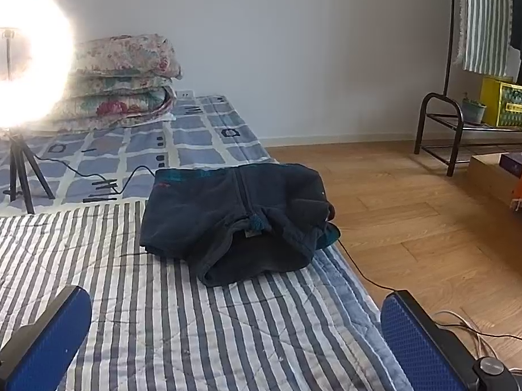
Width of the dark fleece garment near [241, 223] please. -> about 0.304 meters
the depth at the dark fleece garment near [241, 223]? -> about 0.528 meters
